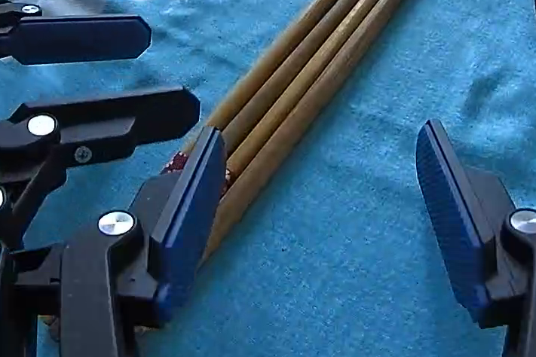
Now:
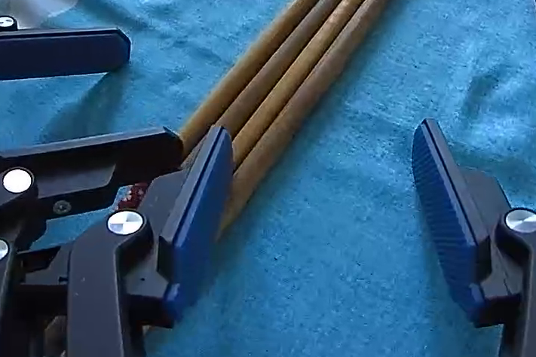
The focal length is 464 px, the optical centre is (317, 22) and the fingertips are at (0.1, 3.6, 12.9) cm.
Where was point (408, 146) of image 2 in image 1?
[412, 144]
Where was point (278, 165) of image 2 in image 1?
[285, 163]
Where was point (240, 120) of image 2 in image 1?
[251, 122]
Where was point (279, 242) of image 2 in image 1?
[285, 234]
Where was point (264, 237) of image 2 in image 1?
[271, 229]
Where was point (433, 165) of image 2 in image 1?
[436, 162]
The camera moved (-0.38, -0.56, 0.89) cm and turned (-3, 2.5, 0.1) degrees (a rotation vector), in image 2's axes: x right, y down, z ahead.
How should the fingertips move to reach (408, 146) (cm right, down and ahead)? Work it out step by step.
Same point in image 1: (412, 144)
Lens distortion: small
Corrected for the turn = (412, 144) rotated by (3, -2.5, -0.1) degrees = (390, 117)
Parallax in y = 117 - 146 = -29 px
Pixels from centre = 117 - 22 = 95 px
Depth = (focal length · move down - pixels from centre · move ahead) / parallax = (464 · (-0.56) - 95 · 0.89) / (-29) = (-259.84 - 84.55) / (-29) = -344.39 / (-29) = 11.9 cm
Right of the camera = (x - centre x) · depth / focal length = (408 - 317) · 11.9 / 464 = 2.3 cm
Down from the camera = (y - centre y) · depth / focal length = (146 - 22) · 11.9 / 464 = 3.2 cm
From the fingertips = (right, down, depth) - fingertips = (2.3, 3.2, 11.9) - (0.1, 3.6, 12.9) = (2.2, -0.4, -1.0) cm
Between the fingers? maybe
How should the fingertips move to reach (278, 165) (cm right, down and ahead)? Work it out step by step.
Same point in image 1: (285, 163)
Lens distortion: small
Corrected for the turn = (285, 163) rotated by (3, -2.5, -0.1) degrees = (265, 137)
Parallax in y = 137 - 165 = -28 px
Pixels from centre = 137 - 22 = 115 px
Depth = (focal length · move down - pixels from centre · move ahead) / parallax = (464 · (-0.56) - 115 · 0.89) / (-28) = (-259.84 - 102.35) / (-28) = -362.19 / (-28) = 12.9 cm
Right of the camera = (x - centre x) · depth / focal length = (278 - 317) · 12.9 / 464 = -1.1 cm
Down from the camera = (y - centre y) · depth / focal length = (165 - 22) · 12.9 / 464 = 4.0 cm
From the fingertips = (right, down, depth) - fingertips = (-1.1, 4.0, 12.9) - (0.1, 3.6, 12.9) = (-1.2, 0.4, 0.0) cm
Between the fingers? yes
